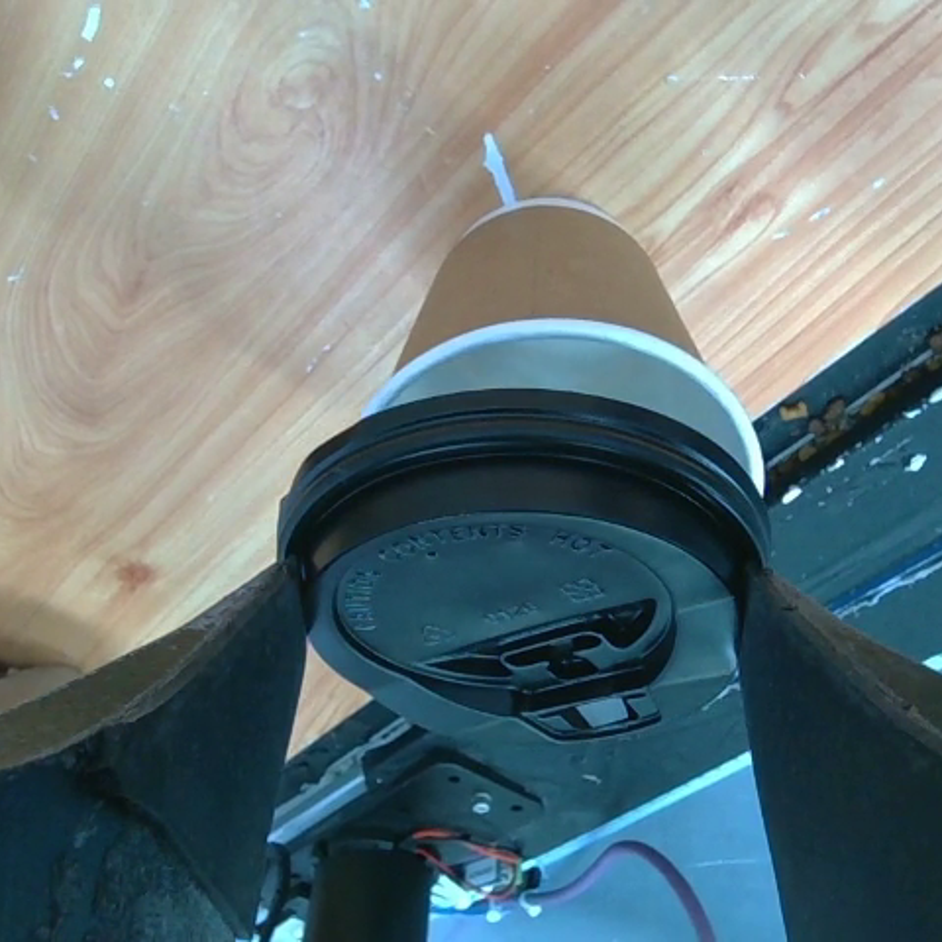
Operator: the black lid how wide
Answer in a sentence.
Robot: The span of the black lid from edge to edge is 7.5 centimeters.
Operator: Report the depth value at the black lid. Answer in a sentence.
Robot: The z-distance from the camera to the black lid is 12.6 centimeters.
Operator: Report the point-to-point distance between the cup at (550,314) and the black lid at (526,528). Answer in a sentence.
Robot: distance from the cup at (550,314) to the black lid at (526,528) is roughly 4.7 centimeters
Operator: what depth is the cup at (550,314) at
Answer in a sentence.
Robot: Relative to the camera, the cup at (550,314) sits at a depth of 15.4 centimeters.
